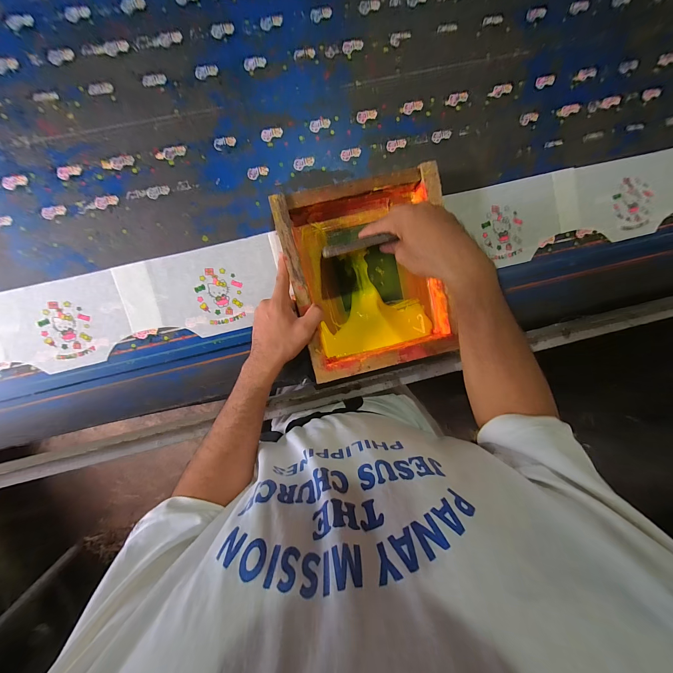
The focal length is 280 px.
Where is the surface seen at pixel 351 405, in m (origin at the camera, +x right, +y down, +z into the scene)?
(0.026, 0.120, 0.496)

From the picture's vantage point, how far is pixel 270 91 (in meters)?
0.44

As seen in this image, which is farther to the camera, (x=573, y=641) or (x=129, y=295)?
(x=129, y=295)

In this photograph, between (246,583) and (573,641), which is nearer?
(573,641)

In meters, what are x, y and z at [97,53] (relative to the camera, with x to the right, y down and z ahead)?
(-0.352, -0.416, 0.418)

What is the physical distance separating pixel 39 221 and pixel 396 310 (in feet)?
1.86

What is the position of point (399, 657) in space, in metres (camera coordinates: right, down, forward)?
(0.034, 0.172, 0.152)

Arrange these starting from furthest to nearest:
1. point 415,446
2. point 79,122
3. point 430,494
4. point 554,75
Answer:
point 554,75 → point 79,122 → point 415,446 → point 430,494

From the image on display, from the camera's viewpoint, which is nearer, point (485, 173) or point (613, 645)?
point (613, 645)

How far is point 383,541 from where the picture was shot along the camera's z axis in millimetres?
215

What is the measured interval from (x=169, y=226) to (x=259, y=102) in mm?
239

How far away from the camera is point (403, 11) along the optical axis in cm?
45.2

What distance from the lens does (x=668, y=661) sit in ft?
0.47

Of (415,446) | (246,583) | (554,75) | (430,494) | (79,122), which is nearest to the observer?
(246,583)

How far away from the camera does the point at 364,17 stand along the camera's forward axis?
44.7 centimetres

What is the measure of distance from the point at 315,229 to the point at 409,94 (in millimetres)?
267

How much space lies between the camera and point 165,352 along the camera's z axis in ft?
1.50

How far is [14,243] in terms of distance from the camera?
0.43 meters

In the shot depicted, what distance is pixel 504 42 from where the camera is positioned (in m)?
0.47

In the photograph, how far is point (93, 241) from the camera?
43.3 centimetres

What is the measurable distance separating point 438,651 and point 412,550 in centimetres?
5.4

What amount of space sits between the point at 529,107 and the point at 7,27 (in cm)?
80.7

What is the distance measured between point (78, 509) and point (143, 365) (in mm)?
1575
